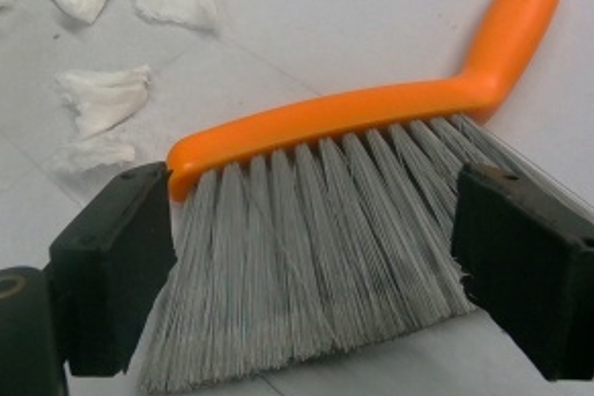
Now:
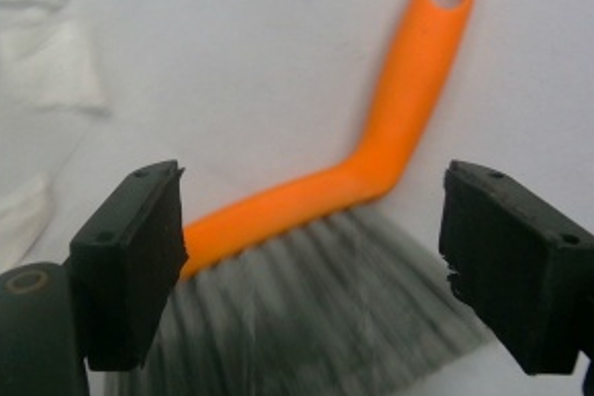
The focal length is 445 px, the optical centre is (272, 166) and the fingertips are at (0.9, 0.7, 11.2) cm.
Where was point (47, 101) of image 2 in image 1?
[164, 16]
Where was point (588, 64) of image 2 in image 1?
out of view
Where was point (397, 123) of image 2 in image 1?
[498, 59]
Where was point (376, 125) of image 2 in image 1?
[480, 56]
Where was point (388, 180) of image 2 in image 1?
[492, 101]
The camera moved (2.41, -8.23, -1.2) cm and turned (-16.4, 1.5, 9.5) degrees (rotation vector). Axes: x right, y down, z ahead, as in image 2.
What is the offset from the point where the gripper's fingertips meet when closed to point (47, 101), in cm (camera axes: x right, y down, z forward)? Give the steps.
In image 1: (164, 16)
Lens distortion: small
Without the rotation = (164, 16) rotated by (16.4, -1.5, -9.5) degrees = (96, -121)
Disparity in y = -121 - 101 = -222 px
Pixels from centre = -121 - 166 = -287 px
Depth = (focal length × move down - pixels from centre × move ahead) / disparity = (445 × (-8.23) - (-287) × (-1.2)) / (-222) = (-3662.35 - 344.4) / (-222) = -4006.75 / (-222) = 18.0 cm
Right of the camera = (x - centre x) × depth / focal length = (47 - 272) × 18.0 / 445 = -9.1 cm
Down from the camera = (y - centre y) × depth / focal length = (101 - 166) × 18.0 / 445 = -2.6 cm
From the fingertips = (right, down, depth) - fingertips = (-9.1, -2.6, 18.0) - (0.9, 0.7, 11.2) = (-10.0, -3.3, 6.8) cm
Would the fingertips close on that exact spot? no
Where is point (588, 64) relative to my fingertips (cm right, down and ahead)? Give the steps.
In image 1: out of view, so can't triangulate
Depth by eye ≈ 17.8 cm
Right of the camera ≈ 12.8 cm
Down from the camera ≈ -4.1 cm
From the fingertips = (right, down, depth) - fingertips = (12.8, -4.1, 17.8) - (0.9, 0.7, 11.2) = (11.9, -4.8, 6.6) cm
Would the fingertips close on that exact spot? no
